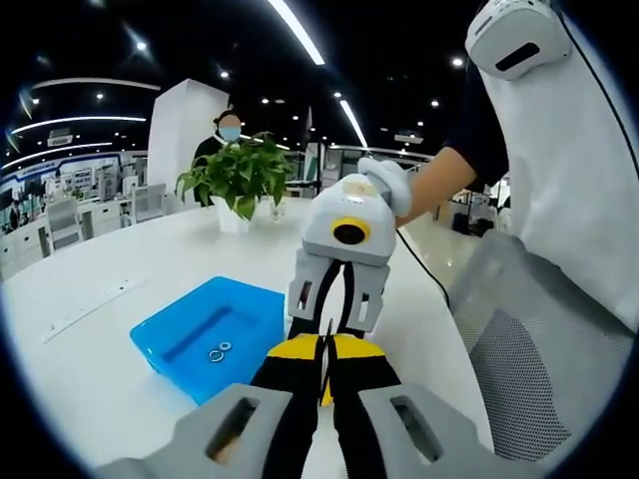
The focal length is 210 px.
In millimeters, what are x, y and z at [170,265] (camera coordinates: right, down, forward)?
(-354, 60, 390)

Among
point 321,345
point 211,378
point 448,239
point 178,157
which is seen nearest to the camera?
point 321,345

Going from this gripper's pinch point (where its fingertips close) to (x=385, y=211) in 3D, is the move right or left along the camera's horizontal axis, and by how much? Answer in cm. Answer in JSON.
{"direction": "right", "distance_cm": 4.1}

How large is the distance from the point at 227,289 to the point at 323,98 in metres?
4.638

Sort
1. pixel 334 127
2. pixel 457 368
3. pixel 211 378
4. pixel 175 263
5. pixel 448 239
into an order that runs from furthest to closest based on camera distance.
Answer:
pixel 334 127 → pixel 448 239 → pixel 175 263 → pixel 457 368 → pixel 211 378

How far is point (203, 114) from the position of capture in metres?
2.582

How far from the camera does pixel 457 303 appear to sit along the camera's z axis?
0.329 meters

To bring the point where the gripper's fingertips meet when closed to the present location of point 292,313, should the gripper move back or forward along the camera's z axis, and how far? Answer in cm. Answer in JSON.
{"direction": "forward", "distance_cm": 4.9}

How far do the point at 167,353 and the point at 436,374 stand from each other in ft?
1.046

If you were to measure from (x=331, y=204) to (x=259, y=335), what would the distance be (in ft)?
0.497

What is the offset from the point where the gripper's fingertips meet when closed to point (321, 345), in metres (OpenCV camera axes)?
(-0.004, -0.001, -0.011)

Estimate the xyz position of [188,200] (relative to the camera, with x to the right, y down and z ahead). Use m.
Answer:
(-1.903, -0.561, 2.485)

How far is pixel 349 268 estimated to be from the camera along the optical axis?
18.8cm

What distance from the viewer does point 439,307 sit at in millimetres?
323

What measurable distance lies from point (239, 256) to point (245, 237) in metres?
0.174

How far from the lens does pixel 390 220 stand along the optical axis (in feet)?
0.491

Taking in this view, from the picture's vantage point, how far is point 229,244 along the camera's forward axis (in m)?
0.559

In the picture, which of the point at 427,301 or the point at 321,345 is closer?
the point at 321,345

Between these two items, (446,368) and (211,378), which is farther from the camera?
(446,368)

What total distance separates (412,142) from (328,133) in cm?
240.3

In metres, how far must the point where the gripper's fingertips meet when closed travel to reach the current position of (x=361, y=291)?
0.066

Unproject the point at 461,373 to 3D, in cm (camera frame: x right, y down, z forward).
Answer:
(16.9, 16.3, 17.6)

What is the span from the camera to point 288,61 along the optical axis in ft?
7.911

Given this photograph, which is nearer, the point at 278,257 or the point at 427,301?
the point at 427,301

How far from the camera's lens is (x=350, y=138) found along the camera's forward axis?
5511mm

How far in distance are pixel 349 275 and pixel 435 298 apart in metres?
0.265

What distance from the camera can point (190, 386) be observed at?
107mm
